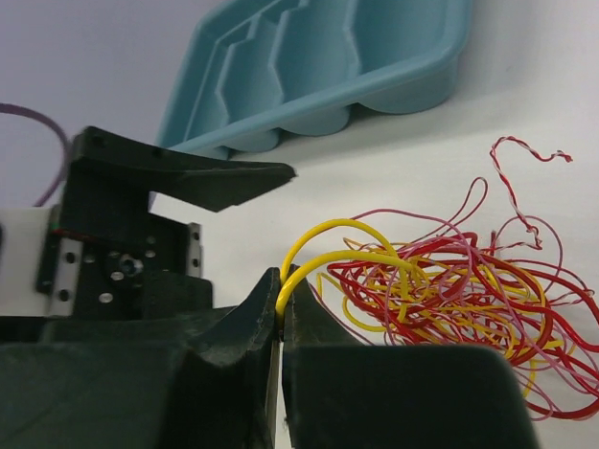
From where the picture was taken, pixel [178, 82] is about 654 millimeters away.
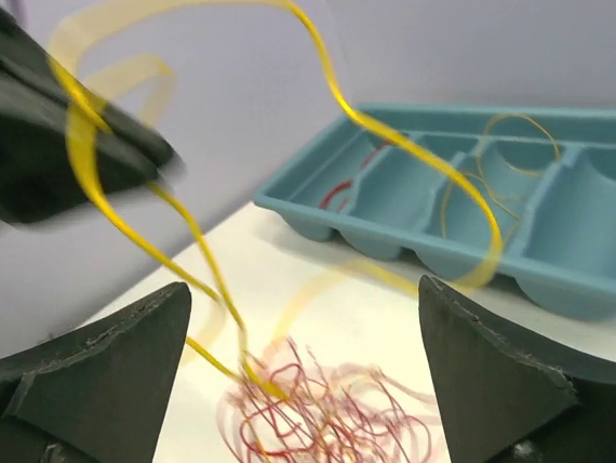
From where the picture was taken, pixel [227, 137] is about 791 millimeters away.
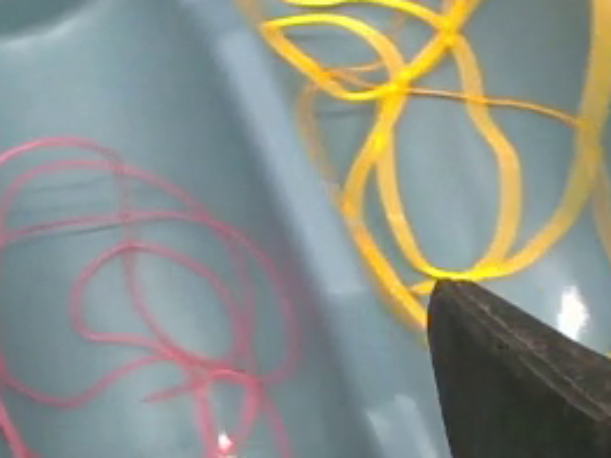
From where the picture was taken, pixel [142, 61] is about 349 millimeters away.
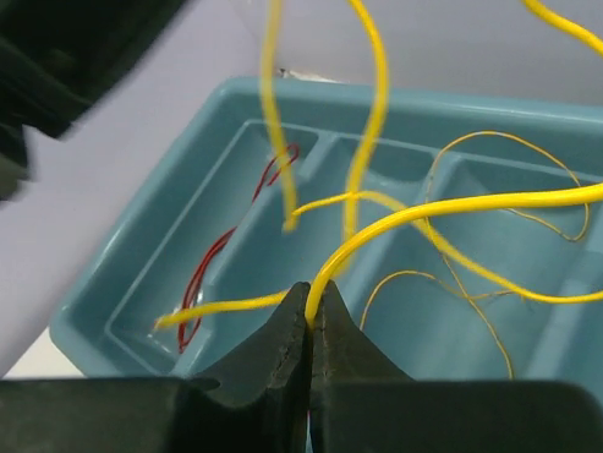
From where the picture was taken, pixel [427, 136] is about 361 millimeters away.
